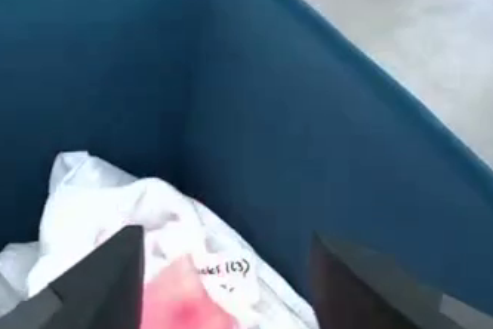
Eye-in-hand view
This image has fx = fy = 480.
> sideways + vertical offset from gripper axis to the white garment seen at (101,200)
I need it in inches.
3 left and 3 down
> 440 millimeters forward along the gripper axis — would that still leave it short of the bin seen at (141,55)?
no
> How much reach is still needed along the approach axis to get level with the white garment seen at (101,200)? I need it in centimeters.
22
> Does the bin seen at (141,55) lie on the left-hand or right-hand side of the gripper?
left
